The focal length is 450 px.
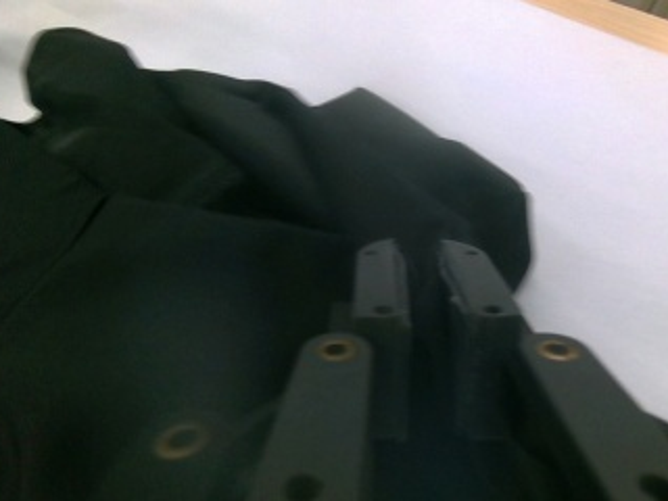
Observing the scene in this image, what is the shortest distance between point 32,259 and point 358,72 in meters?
0.185

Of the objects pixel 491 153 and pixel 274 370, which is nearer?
pixel 274 370

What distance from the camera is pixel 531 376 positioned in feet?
0.213

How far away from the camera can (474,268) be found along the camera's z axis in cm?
9.4

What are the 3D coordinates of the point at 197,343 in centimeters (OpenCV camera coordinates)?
(-4.5, 3.1, 15.6)

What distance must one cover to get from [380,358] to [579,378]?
0.103ft

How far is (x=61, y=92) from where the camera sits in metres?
0.216

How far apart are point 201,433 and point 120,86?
0.670 feet

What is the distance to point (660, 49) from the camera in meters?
0.298

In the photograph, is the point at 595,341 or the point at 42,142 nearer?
the point at 595,341

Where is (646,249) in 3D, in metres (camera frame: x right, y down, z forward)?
(0.132, 0.000, 0.179)

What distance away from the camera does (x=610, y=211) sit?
192 millimetres

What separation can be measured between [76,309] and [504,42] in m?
0.273

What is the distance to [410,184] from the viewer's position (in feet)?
0.613

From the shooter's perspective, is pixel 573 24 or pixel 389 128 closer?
pixel 389 128

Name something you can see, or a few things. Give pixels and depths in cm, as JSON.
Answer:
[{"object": "black fabric", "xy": [195, 314], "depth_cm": 16.4}]

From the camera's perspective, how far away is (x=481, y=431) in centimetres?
7.9

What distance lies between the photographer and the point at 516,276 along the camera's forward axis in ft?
0.566
